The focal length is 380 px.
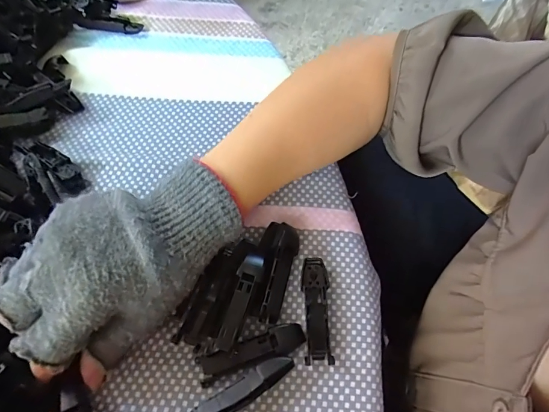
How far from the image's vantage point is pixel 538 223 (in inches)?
8.49

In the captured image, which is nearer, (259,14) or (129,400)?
(129,400)

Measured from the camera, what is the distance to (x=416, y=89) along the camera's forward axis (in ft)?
0.866

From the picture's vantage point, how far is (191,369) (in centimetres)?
24.3

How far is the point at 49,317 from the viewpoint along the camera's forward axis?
0.667ft

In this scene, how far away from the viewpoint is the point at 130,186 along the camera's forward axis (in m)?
0.307

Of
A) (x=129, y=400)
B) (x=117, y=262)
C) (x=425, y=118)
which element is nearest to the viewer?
(x=117, y=262)

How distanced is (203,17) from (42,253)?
0.300m

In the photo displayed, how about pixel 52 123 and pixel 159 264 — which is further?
pixel 52 123

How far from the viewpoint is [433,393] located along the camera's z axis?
10.82 inches

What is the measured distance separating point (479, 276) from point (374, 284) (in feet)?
0.230

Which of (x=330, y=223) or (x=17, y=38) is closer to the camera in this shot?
(x=330, y=223)

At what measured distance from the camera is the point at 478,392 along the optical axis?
0.823 feet

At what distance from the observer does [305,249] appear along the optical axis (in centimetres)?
28.2

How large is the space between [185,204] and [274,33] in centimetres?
154.0

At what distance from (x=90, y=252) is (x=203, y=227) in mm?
63

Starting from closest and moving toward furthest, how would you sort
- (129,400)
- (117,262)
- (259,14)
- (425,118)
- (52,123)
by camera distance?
1. (117,262)
2. (129,400)
3. (425,118)
4. (52,123)
5. (259,14)

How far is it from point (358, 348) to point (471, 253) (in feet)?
0.355

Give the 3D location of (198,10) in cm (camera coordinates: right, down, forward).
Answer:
(-8.0, -20.7, 41.1)

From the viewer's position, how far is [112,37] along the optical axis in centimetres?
39.1

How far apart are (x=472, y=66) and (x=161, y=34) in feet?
0.973

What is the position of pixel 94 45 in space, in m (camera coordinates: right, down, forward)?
(-0.177, -0.159, 0.387)

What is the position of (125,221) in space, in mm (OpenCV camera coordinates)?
(-85, 9, 223)
